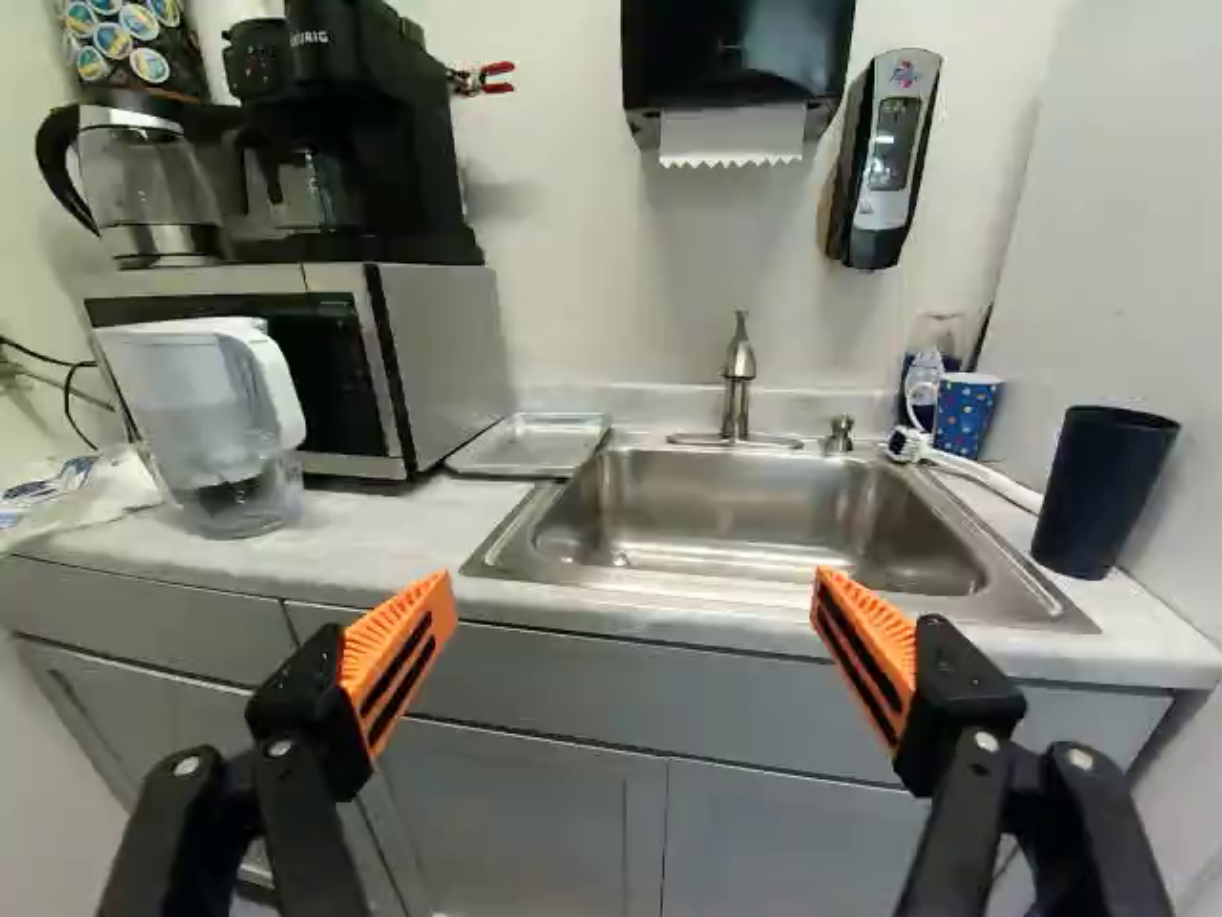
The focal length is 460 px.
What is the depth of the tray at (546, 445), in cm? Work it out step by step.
Real size: about 23.6 cm
Edge pixels: (468, 445), (600, 445)
Size in the image = 600 - 468 = 132 px
Depth = focal length * real size / size in the image = 460 * 23.6 / 132 = 82.2 cm
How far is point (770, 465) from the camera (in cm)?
83.6
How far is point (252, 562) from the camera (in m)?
0.528
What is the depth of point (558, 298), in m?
0.932
